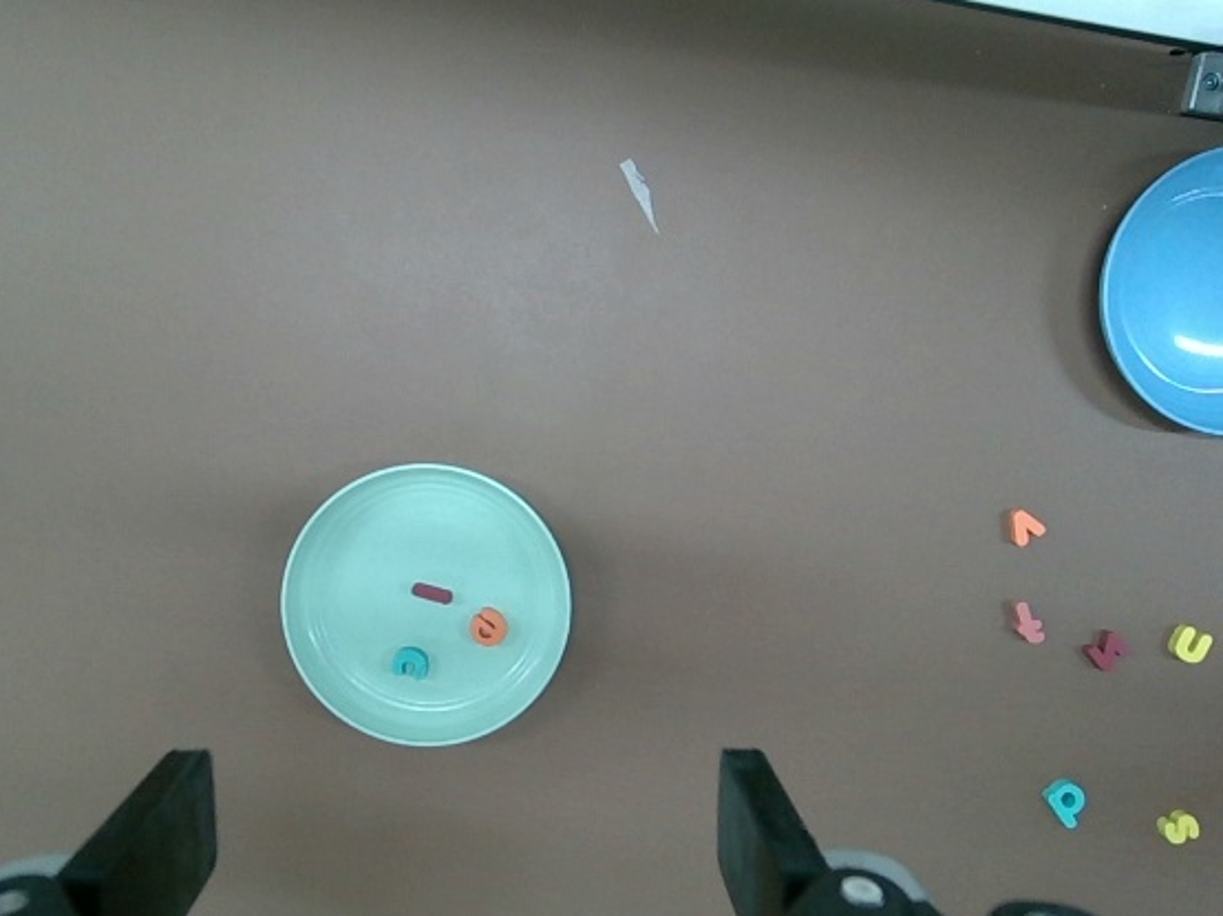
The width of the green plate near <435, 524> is 19.9 centimetres.
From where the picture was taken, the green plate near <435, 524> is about 59.9 centimetres away.
